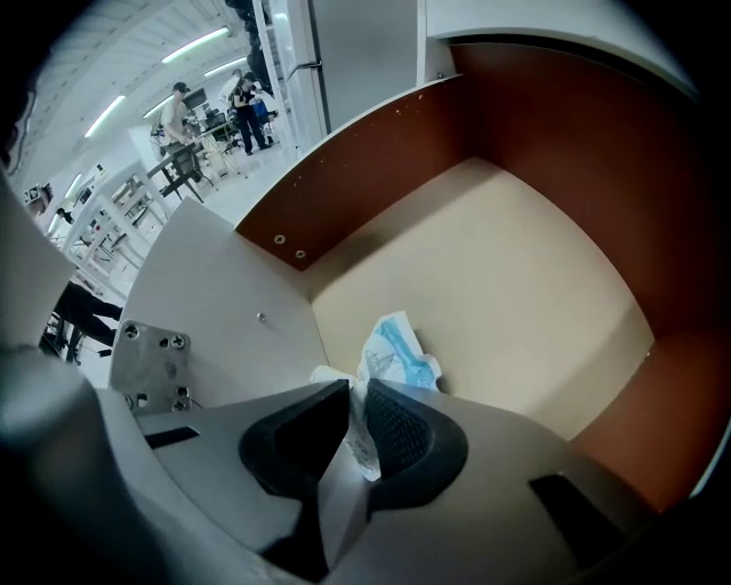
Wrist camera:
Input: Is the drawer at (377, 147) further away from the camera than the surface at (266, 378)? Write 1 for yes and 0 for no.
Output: 1
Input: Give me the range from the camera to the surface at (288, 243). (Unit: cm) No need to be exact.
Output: 18
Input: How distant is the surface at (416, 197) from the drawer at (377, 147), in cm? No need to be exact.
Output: 7
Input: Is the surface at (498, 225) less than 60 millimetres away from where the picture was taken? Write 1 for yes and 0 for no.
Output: 0
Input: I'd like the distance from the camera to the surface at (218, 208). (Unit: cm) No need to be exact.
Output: 129
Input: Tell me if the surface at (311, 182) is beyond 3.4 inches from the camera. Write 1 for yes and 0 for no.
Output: 1
